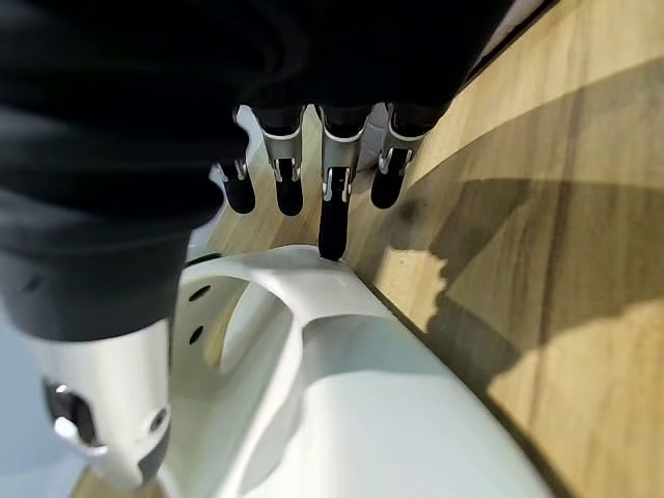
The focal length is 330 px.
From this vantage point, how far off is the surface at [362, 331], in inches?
Somewhere near 4.0 in.

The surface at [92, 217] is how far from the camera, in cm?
About 5.1 cm from the camera.

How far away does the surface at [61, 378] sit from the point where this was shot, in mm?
It's roughly 67 mm from the lens.

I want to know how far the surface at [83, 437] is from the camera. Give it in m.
The surface at [83, 437] sits about 0.074 m away.

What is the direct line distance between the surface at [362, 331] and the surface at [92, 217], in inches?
3.0 in or so.

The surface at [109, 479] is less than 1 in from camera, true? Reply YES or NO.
NO

